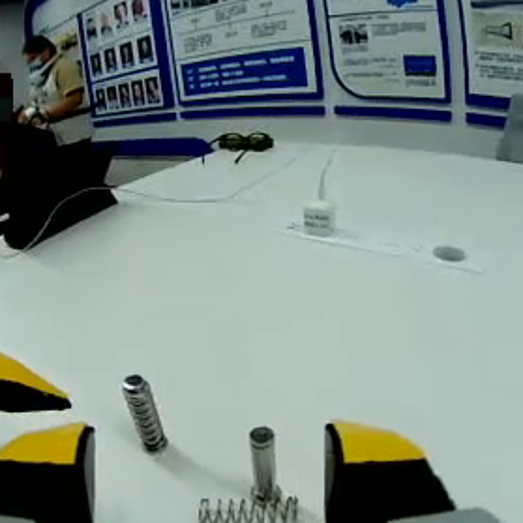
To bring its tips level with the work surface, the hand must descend 9.8 cm.
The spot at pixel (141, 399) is 4.7 cm above the work surface.
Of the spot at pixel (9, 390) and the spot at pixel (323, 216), the spot at pixel (323, 216) is lower.
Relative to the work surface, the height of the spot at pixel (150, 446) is 0.0 cm.
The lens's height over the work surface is 20.4 cm.
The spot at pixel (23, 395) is 8.0 cm above the work surface.
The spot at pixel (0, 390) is 8.6 cm above the work surface.
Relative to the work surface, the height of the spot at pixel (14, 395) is 8.2 cm.
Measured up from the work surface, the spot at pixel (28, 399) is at 7.7 cm.
